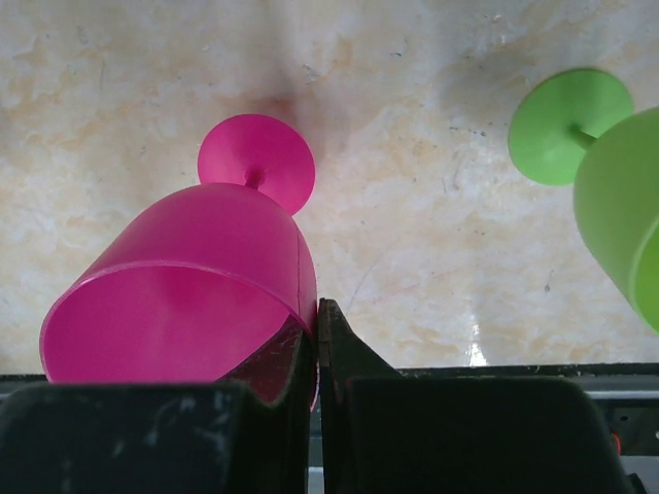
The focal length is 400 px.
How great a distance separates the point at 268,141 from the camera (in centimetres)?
24.3

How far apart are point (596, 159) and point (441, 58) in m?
0.129

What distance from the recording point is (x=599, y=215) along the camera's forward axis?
0.496ft

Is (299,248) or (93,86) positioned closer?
(299,248)

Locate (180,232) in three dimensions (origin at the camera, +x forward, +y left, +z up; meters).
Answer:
(0.112, 0.041, 0.005)

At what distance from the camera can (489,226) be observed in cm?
30.5

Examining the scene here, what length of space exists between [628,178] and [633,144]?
0.016 metres

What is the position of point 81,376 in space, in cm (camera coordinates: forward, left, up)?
(12.5, 7.8, -3.9)

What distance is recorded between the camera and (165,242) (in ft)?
0.351

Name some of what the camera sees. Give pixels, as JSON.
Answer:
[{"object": "pink wine glass", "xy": [197, 279]}]

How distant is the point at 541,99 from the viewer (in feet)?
0.836

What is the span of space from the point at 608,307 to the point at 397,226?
189 mm

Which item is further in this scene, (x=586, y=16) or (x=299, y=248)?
(x=586, y=16)

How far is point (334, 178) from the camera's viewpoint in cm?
29.9

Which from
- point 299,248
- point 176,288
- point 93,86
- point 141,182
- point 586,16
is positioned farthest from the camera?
point 141,182

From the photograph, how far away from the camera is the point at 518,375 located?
1.235ft

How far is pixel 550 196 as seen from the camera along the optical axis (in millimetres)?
288

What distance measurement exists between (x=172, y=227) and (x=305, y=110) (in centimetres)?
18.9
